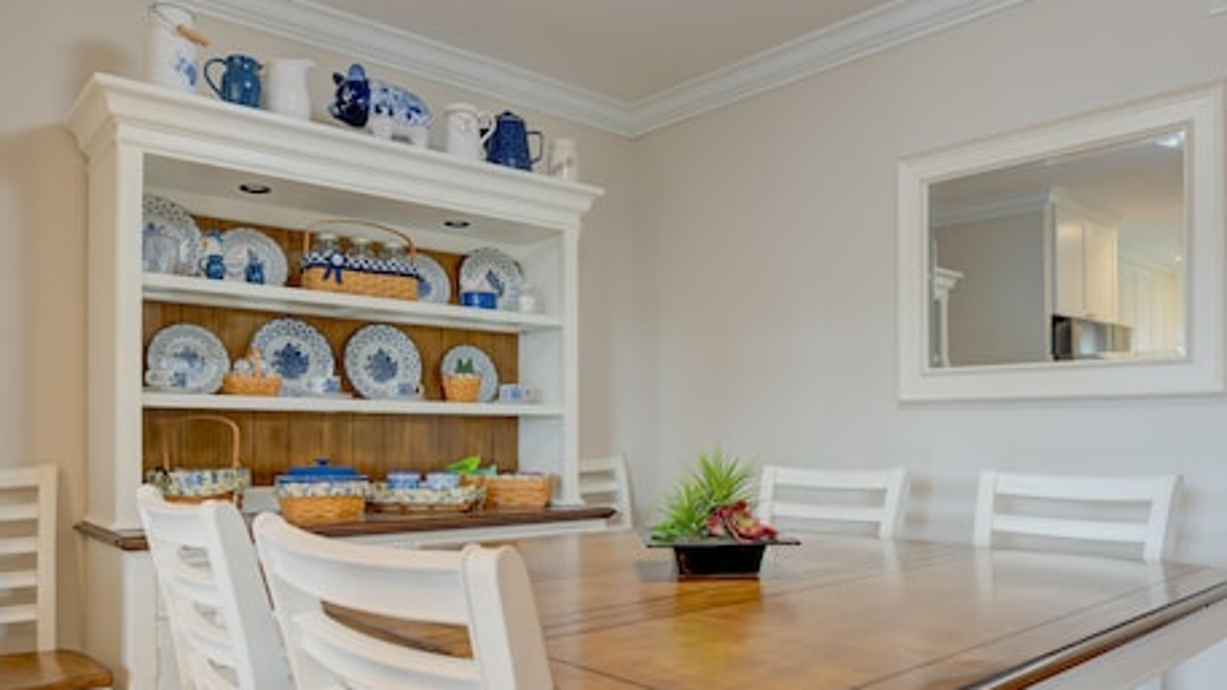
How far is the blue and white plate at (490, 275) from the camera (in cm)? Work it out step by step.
Edge pixels: (457, 276), (524, 276)
Real size ~ 23.4 cm
Size in the image = 524 - 457 = 67 px
Focal length ~ 930 px
Depth = focal length * real size / size in the image = 930 * 23.4 / 67 = 324.8 cm
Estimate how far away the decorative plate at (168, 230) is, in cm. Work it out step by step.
Edge pixels: (165, 197), (165, 273)
Real size ~ 21.2 cm
Size in the image = 273 - 197 = 76 px
Depth = focal length * real size / size in the image = 930 * 21.2 / 76 = 259.4 cm
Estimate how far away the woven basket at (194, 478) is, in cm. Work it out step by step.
Edge pixels: (144, 475), (249, 475)
Real size ~ 27.1 cm
Size in the image = 249 - 144 = 105 px
Depth = focal length * real size / size in the image = 930 * 27.1 / 105 = 240.0 cm
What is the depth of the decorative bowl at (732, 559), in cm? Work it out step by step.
Edge pixels: (647, 547), (799, 543)
Real size ~ 27.0 cm
Size in the image = sqrt((799 - 647)**2 + (547 - 543)**2) = 152 px
Depth = focal length * real size / size in the image = 930 * 27.0 / 152 = 165.2 cm
